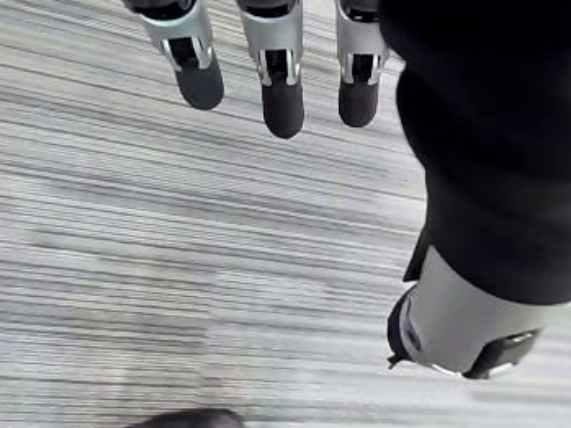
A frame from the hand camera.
**Question:** Need to know how much deeper the surface at (231,144) is than the surface at (445,275). Use inches. Tell me briefly.
**Answer:** Roughly 18in farther from the camera.

**Question:** Range to the surface at (326,358)? Use inches. Tell me briefly.
**Answer:** The depth is 21in.

**Question:** please estimate depth for the surface at (372,347)
Use inches. Tell me briefly.
**Answer:** 22in.

**Question:** Less than 30in from the camera: is that where the surface at (40,350) is? Reply YES or NO.
**Answer:** YES

**Question:** Between the surface at (395,391) and the surface at (372,347), what's the distance? Use inches. Tell me briefly.
**Answer:** roughly 2in

**Question:** What's the depth of the surface at (395,391) in this frame? Use inches. Tell me briefly.
**Answer:** Looks like 22in.

**Question:** Is the surface at (54,69) more distant from the camera than 15in? Reply YES or NO.
**Answer:** YES

